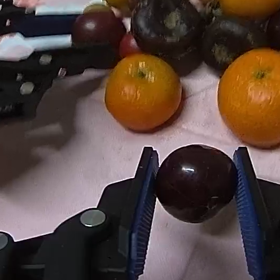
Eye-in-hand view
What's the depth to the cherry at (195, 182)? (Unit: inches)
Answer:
Approx. 4.3 in.
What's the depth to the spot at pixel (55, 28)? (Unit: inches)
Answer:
Approx. 8.8 in.
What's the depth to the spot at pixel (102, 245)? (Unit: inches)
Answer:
Approx. 3.1 in.
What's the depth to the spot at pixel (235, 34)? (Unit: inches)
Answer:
Approx. 6.4 in.
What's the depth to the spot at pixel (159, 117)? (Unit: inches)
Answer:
Approx. 6.8 in.
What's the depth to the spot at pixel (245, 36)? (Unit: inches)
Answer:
Approx. 6.3 in.
